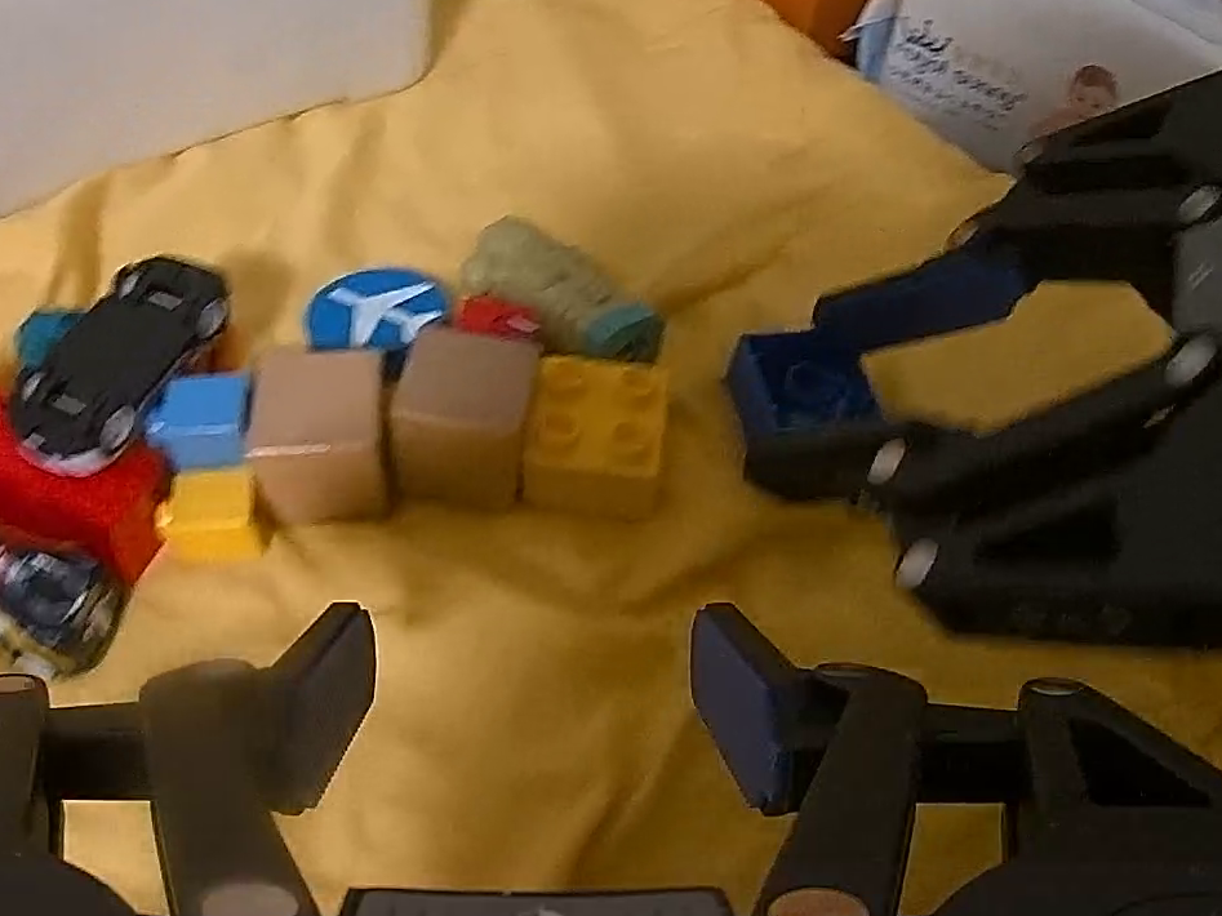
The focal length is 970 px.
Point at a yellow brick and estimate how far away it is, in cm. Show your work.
Location: (598, 434)
Opposite edges: (585, 516), (604, 361)
Span in the image = sqrt((604 - 585)**2 + (516 - 361)**2) = 156 px
Real span ~ 3.6 cm
Distance = focal length * real span / span in the image = 970 * 3.6 / 156 = 22.4 cm
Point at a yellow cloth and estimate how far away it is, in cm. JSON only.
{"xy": [662, 137], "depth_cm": 30.8}
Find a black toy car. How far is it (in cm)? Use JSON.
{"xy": [120, 369], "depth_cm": 19.9}
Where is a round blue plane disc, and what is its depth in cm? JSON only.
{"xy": [378, 311], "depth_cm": 24.5}
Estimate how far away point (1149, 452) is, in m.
0.12
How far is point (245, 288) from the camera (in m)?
0.26
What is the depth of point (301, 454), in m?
0.20
